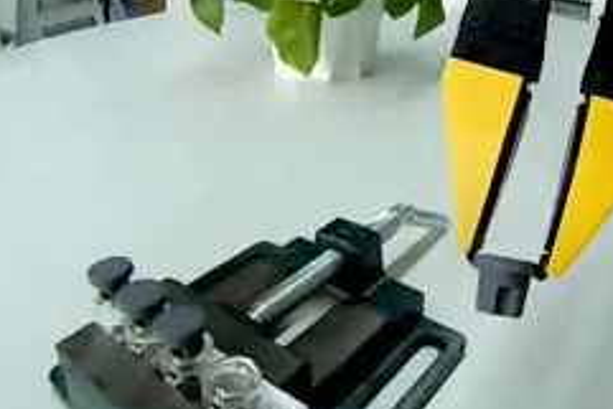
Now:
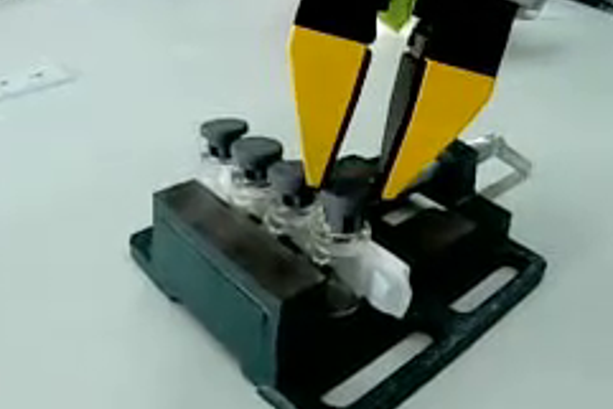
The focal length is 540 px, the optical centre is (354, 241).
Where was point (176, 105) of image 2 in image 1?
[93, 199]
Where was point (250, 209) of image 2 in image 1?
[146, 358]
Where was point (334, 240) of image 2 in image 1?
[225, 391]
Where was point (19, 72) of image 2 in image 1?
out of view
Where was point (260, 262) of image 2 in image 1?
out of view
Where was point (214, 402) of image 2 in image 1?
out of view
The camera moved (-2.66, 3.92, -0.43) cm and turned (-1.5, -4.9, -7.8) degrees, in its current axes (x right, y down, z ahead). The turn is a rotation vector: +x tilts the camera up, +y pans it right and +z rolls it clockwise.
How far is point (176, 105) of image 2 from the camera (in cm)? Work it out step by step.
In image 1: (93, 199)
Lens distortion: too large to triangulate
Depth ≈ 39.4 cm
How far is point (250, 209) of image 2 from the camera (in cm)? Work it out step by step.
In image 1: (146, 358)
Lens distortion: too large to triangulate
Depth ≈ 19.5 cm
